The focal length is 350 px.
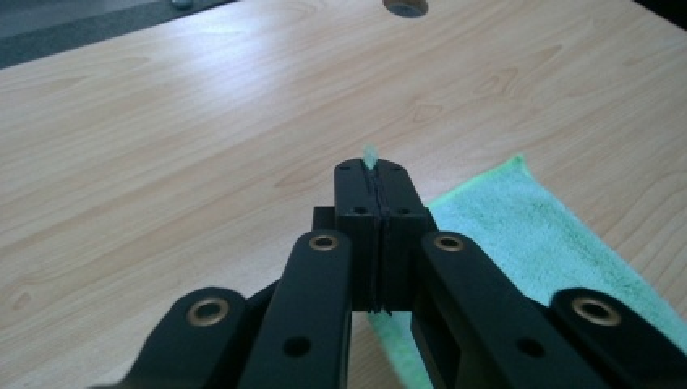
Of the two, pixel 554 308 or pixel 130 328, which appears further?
pixel 130 328

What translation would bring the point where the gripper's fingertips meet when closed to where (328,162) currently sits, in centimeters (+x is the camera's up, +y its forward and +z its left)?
(2.5, 14.8, 2.1)

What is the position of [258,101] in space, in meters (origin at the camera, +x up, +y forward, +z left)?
(0.076, 0.285, 0.069)

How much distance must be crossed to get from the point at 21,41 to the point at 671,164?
162.8 cm

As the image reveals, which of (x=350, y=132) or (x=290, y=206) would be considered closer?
(x=290, y=206)

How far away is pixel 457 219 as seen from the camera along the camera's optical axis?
0.244m

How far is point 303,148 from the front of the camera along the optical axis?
26.5cm

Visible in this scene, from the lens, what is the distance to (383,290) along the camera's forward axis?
9.0 cm

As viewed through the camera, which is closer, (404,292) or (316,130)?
(404,292)

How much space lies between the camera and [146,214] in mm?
228

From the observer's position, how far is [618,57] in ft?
1.163

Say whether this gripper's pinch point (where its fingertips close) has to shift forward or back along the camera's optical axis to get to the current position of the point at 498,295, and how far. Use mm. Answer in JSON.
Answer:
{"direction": "back", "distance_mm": 50}

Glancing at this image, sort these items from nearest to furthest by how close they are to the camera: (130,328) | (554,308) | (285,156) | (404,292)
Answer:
1. (554,308)
2. (404,292)
3. (130,328)
4. (285,156)

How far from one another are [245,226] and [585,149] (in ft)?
0.902

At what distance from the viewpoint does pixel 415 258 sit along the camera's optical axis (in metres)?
0.086

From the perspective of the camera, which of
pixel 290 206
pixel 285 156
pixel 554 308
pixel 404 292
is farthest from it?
pixel 285 156

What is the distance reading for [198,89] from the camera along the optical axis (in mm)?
287

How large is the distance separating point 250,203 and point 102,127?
0.132m

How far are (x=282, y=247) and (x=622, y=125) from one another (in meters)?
0.309

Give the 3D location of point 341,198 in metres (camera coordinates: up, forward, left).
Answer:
(-0.001, 0.098, 0.001)

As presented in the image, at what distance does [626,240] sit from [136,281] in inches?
12.77

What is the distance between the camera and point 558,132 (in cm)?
29.5

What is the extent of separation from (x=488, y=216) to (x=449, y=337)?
192 millimetres

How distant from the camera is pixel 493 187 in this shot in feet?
0.854

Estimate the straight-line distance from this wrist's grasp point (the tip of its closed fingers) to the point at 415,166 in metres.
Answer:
0.161

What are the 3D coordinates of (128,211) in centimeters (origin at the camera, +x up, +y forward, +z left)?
(-1.1, 22.8, 14.0)

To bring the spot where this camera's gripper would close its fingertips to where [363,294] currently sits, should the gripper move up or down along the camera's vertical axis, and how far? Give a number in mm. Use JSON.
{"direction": "down", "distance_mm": 23}
